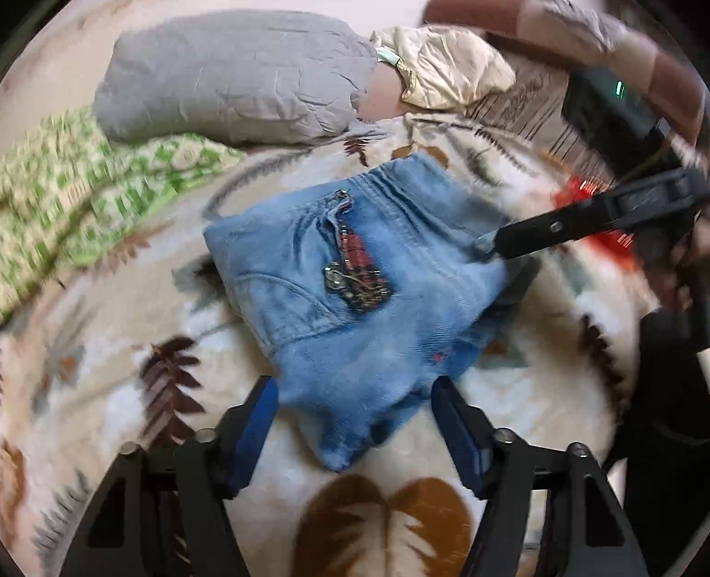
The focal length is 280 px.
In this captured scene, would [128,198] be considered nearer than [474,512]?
No

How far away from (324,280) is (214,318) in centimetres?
11.0

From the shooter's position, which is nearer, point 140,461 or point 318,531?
point 140,461

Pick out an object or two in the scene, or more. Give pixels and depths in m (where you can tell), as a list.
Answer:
- grey pillow (235, 76)
- blanket (385, 520): 0.113 m
- cream cloth (449, 67)
- green checked cloth (79, 186)

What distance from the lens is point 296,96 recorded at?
0.379 meters

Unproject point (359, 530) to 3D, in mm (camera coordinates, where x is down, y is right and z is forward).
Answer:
(129, 3, 109)

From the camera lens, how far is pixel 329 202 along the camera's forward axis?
0.201 metres

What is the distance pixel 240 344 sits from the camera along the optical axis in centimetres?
18.9

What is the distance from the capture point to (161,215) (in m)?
0.317

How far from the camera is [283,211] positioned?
19.3 centimetres

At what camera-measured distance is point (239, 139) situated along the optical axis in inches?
16.56

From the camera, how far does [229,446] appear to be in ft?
0.219

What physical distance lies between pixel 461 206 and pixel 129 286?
1.071 feet

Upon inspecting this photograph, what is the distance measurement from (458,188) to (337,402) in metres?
0.191

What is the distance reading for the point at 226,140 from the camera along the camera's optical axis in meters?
0.411

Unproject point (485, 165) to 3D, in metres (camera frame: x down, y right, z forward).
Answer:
(-0.194, 0.202, 0.373)

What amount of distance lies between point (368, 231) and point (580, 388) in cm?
21.1

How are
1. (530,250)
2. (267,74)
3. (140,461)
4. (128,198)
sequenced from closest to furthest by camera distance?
(140,461) → (530,250) → (128,198) → (267,74)
